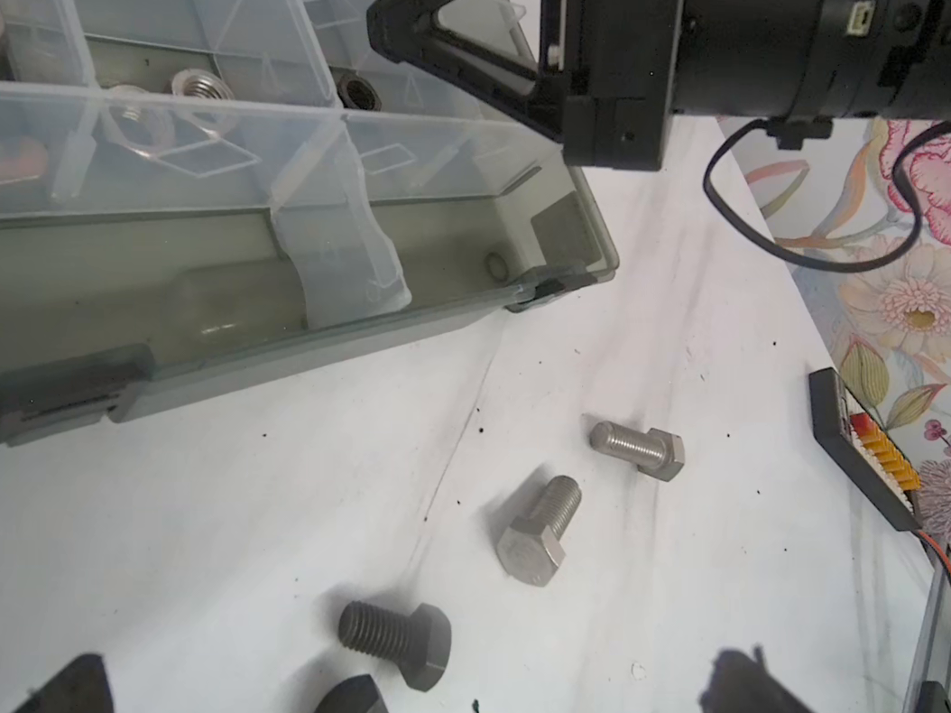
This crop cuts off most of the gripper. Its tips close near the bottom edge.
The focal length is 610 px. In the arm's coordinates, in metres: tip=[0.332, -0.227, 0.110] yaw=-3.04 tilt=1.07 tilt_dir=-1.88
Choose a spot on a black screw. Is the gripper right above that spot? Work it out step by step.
Black screw: pixel (376, 632)
Spot straight below the gripper: (187, 686)
Offset right in the image ≈ 0.054 m
Offset up in the image ≈ 0.014 m
Image right, in the arm's axes = (cos(yaw), sin(yaw)) = (cos(-3.04), sin(-3.04)) = (-0.995, -0.101)
Image up, in the arm's axes = (-sin(yaw), cos(yaw)) = (0.101, -0.995)
Move = offset right * image right + offset up * image up = 0.054 * (-0.995, -0.101) + 0.014 * (0.101, -0.995) = (-0.052, -0.019) m
New position = tip + move = (0.332, -0.227) + (-0.052, -0.019) = (0.280, -0.246) m
Length of the move = sqrt((-0.052)^2 + (-0.019)^2) = 0.055 m
Lined up (within 0.02 m)? 0.055 >= 0.02, so no
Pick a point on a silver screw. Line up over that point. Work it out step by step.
Silver screw: pixel (652, 451)
Spot straight below the gripper: (187, 686)
Offset right in the image ≈ 0.218 m
Offset up in the image ≈ 0.096 m
Image right, in the arm's axes = (cos(yaw), sin(yaw)) = (cos(-3.04), sin(-3.04)) = (-0.995, -0.101)
Image up, in the arm's axes = (-sin(yaw), cos(yaw)) = (0.101, -0.995)
Move = offset right * image right + offset up * image up = 0.218 * (-0.995, -0.101) + 0.096 * (0.101, -0.995) = (-0.207, -0.118) m
New position = tip + move = (0.332, -0.227) + (-0.207, -0.118) = (0.125, -0.345) m
Length of the move = sqrt((-0.207)^2 + (-0.118)^2) = 0.238 m
Lined up to begin with (within 0.02 m)? 0.238 >= 0.02, so no
